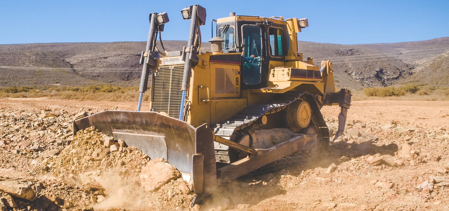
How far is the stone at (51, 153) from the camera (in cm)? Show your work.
Endpoints: (42, 154), (59, 151)
Physical size ≈ 38.5 cm
Size in pixels = √((59 − 42)² + (154 − 151)²) = 17 px
Focal length ≈ 360 px
Depth = focal length × physical size ÷ size in pixels = 360 × 38.5 ÷ 17 = 815.3 cm
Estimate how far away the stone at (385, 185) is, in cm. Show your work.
Endpoints: (375, 184), (393, 186)
Physical size ≈ 29.4 cm
Size in pixels = √((393 − 375)² + (186 − 184)²) = 18 px
Depth = focal length × physical size ÷ size in pixels = 360 × 29.4 ÷ 18 = 588.0 cm
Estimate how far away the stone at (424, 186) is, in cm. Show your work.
Endpoints: (415, 187), (432, 187)
Physical size ≈ 27.5 cm
Size in pixels = 432 − 415 = 17 px
Depth = focal length × physical size ÷ size in pixels = 360 × 27.5 ÷ 17 = 582.4 cm
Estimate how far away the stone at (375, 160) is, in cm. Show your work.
Endpoints: (366, 161), (383, 157)
Physical size ≈ 35.1 cm
Size in pixels = √((383 − 366)² + (161 − 157)²) = 17 px
Depth = focal length × physical size ÷ size in pixels = 360 × 35.1 ÷ 17 = 743.3 cm
